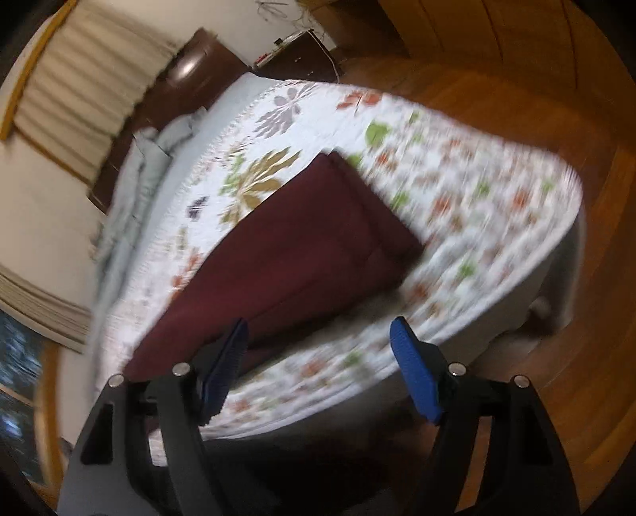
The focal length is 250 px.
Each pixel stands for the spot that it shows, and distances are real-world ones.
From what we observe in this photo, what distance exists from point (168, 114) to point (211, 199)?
1.70m

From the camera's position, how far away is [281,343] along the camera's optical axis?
0.18 meters

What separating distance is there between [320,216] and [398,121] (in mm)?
123

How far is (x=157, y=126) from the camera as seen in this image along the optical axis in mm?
1377

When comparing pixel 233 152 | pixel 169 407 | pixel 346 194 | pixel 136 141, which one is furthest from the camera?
pixel 136 141

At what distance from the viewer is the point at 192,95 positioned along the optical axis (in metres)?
1.33

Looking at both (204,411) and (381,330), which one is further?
(381,330)

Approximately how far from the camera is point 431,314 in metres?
0.15

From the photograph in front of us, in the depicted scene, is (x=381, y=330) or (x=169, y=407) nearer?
(x=169, y=407)

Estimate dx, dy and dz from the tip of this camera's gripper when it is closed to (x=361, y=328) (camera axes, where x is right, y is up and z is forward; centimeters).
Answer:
(2.8, -1.1, 3.4)

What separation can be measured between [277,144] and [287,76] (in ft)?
5.04

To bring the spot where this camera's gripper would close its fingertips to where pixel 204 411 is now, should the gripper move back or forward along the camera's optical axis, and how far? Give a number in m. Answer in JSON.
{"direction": "back", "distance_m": 0.069}

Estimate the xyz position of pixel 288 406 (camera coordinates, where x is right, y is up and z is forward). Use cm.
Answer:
(-2.6, -12.5, 17.9)

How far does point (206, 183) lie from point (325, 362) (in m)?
0.45

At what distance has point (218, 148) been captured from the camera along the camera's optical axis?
0.54 metres

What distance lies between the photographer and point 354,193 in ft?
0.59

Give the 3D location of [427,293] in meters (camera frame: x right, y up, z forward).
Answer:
(0.071, -0.022, 0.150)

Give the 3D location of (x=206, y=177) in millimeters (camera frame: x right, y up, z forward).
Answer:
(-257, 188, 484)

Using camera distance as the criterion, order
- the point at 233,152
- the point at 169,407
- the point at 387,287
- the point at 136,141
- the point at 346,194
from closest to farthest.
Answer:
the point at 169,407, the point at 387,287, the point at 346,194, the point at 233,152, the point at 136,141

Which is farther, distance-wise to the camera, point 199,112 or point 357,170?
point 199,112

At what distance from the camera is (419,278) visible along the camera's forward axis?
6.01 inches

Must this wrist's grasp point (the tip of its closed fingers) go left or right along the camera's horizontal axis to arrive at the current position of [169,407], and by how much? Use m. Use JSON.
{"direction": "left", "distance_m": 0.047}

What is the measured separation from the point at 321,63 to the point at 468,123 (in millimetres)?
1242

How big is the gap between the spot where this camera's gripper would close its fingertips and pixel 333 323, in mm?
45

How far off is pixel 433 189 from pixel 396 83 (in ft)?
4.25

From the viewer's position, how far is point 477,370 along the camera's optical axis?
41.7cm

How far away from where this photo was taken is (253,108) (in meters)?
0.50
